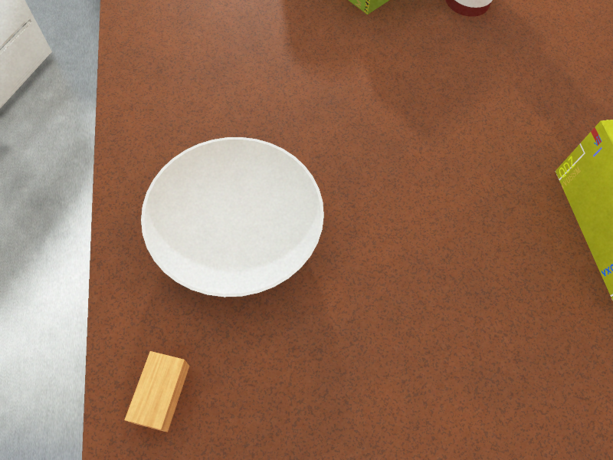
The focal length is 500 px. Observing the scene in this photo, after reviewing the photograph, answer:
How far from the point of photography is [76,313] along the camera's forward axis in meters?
1.35

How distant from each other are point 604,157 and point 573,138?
115 millimetres

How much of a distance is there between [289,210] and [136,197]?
0.17 m

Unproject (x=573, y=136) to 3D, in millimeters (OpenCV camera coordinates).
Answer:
(326, -115, 610)

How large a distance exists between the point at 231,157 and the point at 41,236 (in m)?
1.14

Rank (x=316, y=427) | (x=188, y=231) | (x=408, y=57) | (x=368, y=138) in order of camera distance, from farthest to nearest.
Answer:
1. (x=408, y=57)
2. (x=368, y=138)
3. (x=188, y=231)
4. (x=316, y=427)

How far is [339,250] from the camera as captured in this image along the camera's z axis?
20.70 inches

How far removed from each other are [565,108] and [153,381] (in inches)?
22.60

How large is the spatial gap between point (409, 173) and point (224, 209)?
0.21 m

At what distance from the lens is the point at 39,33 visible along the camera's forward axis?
167.1 cm

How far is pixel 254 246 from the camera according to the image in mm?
518

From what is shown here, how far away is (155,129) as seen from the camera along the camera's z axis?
1.910 ft

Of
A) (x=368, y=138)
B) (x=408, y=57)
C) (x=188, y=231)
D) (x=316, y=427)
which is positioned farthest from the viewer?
(x=408, y=57)

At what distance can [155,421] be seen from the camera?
0.42 metres

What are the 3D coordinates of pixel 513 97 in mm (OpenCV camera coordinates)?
(262, -168, 633)

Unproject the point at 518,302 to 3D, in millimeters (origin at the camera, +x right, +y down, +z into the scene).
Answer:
(216, 74, 510)

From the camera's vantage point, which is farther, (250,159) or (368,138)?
(368,138)

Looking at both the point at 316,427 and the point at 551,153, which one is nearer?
the point at 316,427

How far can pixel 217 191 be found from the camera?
54.4cm

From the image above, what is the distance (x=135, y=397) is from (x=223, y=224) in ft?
0.62

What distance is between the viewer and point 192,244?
51.5 centimetres

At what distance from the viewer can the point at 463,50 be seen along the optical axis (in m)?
0.67
